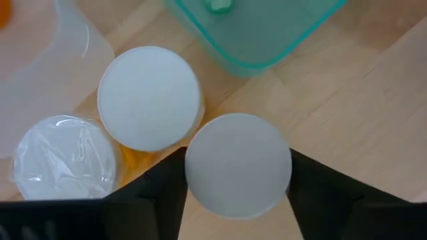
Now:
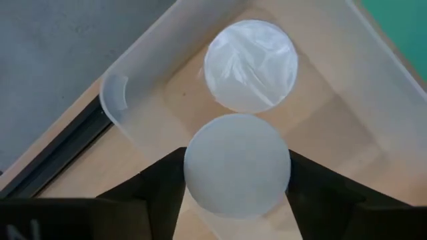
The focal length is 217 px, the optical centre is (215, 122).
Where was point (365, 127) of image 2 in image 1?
[94, 18]
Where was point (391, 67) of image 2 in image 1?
out of view
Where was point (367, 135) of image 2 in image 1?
[97, 27]
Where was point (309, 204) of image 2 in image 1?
on the gripper
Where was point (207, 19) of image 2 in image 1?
out of view
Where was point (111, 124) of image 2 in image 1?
out of view
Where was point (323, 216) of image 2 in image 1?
on the gripper
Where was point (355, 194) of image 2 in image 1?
on the gripper
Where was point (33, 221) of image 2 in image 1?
on the gripper
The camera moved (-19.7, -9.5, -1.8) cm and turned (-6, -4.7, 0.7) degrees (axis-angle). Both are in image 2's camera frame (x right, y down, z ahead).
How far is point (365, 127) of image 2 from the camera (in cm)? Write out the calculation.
Same point in image 1: (94, 18)
Lens distortion: small
Without the rotation = (94, 18) rotated by (6, 4.7, -0.7) degrees = (109, -5)
Disparity in x = 109 − 365 = -256 px
Pixels from centre = 109 − 215 = -106 px
Depth = (focal length × move right − pixels from centre × move ahead) / disparity = (217 × (-19.7) − (-106) × (-1.8)) / (-256) = (-4274.9 − 190.8) / (-256) = -4465.7 / (-256) = 17.4 cm
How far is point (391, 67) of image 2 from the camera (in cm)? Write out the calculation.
Same point in image 1: out of view, so can't triangulate
Estimated depth ≈ 16.5 cm
